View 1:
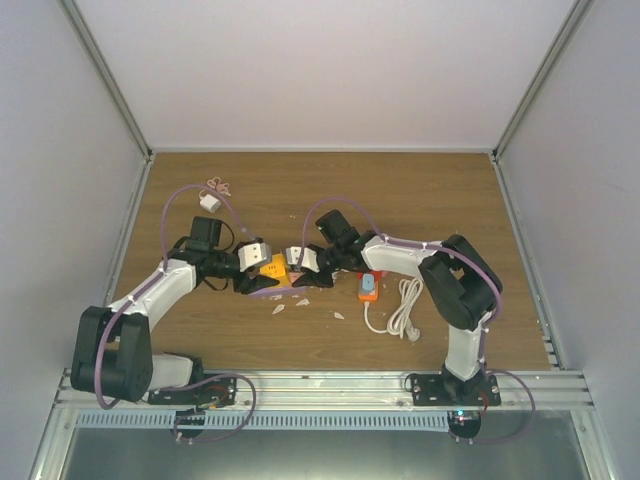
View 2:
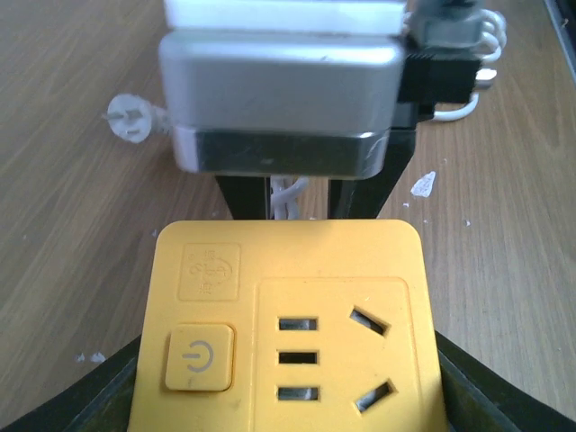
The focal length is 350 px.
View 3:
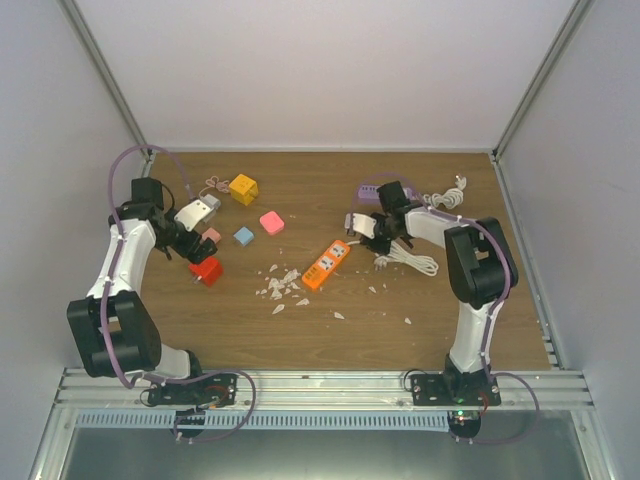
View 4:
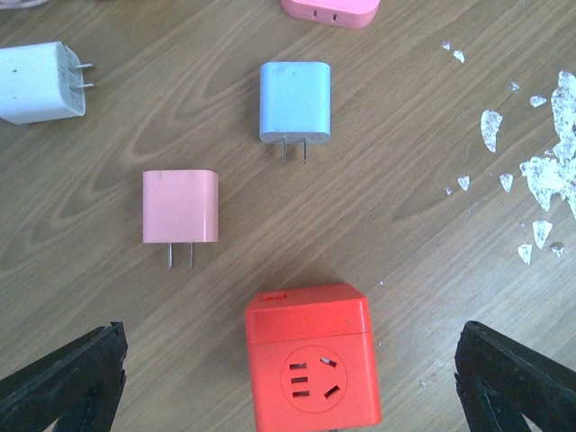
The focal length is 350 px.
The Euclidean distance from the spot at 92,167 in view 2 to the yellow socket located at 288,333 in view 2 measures 10.6 in.
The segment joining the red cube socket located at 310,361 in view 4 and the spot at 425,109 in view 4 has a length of 6.7 in.
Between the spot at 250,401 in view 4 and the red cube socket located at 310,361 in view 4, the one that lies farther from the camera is the spot at 250,401 in view 4.
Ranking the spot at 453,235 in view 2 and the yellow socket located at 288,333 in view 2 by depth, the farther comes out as the spot at 453,235 in view 2.
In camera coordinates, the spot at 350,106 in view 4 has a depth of 9.0 in.
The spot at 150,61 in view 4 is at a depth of 9.2 in.
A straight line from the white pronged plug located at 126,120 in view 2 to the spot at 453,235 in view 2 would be 9.5 in long.
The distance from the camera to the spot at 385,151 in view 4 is 8.9 in.
